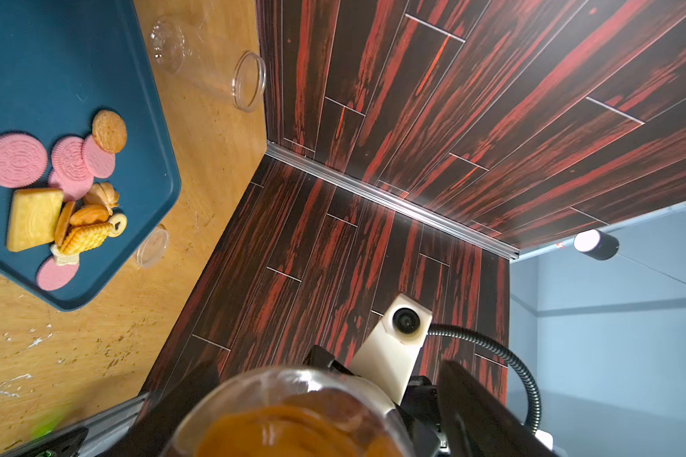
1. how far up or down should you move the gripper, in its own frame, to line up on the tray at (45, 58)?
4.2 inches up
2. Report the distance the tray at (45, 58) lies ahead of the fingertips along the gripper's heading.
7.3 inches
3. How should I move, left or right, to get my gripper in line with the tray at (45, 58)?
left
